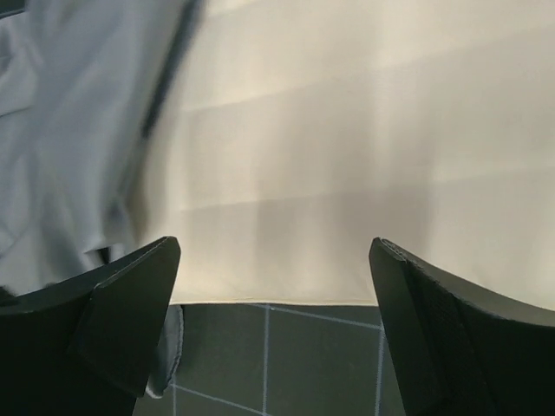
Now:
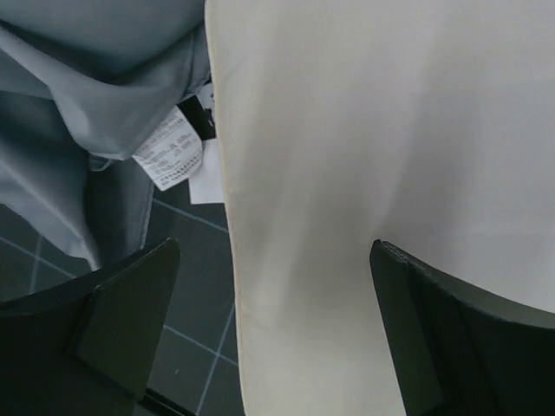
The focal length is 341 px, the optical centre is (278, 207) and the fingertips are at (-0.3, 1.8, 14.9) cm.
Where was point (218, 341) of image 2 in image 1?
[261, 401]
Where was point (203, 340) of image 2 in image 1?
[248, 403]
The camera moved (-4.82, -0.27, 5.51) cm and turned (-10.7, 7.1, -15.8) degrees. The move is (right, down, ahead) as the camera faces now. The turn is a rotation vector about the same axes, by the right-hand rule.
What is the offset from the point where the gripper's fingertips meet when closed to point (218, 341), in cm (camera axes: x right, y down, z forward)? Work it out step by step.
Same point in image 1: (261, 401)
Lens distortion: small
With the camera's turn undone = (261, 401) rotated by (10.7, -7.1, 15.8) degrees = (181, 311)
Parallax in x = 181 − 218 = -37 px
Pixels from centre = 181 − 278 = -97 px
Depth = (focal length × move right − pixels from centre × move ahead) / parallax = (341 × (-4.82) − (-97) × 5.51) / (-37) = (-1643.62 − (-534.47)) / (-37) = -1109.15 / (-37) = 30.0 cm
Right of the camera = (x − centre x) × depth / focal length = (218 − 278) × 30.0 / 341 = -5.3 cm
Down from the camera = (y − centre y) × depth / focal length = (341 − 207) × 30.0 / 341 = 11.8 cm
Offset = (right, down, depth) − fingertips = (-5.3, 11.8, 30.0) − (-0.3, 1.8, 14.9) = (-5.0, 10.0, 15.1) cm
If I closed now, would that point be between the fingertips? no
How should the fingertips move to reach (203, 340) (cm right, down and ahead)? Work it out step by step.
Same point in image 1: (248, 403)
Lens distortion: small
With the camera's turn undone = (248, 403) rotated by (10.7, -7.1, 15.8) degrees = (168, 310)
Parallax in x = 168 − 203 = -35 px
Pixels from centre = 168 − 278 = -110 px
Depth = (focal length × move right − pixels from centre × move ahead) / parallax = (341 × (-4.82) − (-110) × 5.51) / (-35) = (-1643.62 − (-606.1)) / (-35) = -1037.52 / (-35) = 29.6 cm
Right of the camera = (x − centre x) × depth / focal length = (203 − 278) × 29.6 / 341 = -6.5 cm
Down from the camera = (y − centre y) × depth / focal length = (340 − 207) × 29.6 / 341 = 11.5 cm
Offset = (right, down, depth) − fingertips = (-6.5, 11.5, 29.6) − (-0.3, 1.8, 14.9) = (-6.2, 9.7, 14.7) cm
If I closed now, would that point be between the fingertips? no
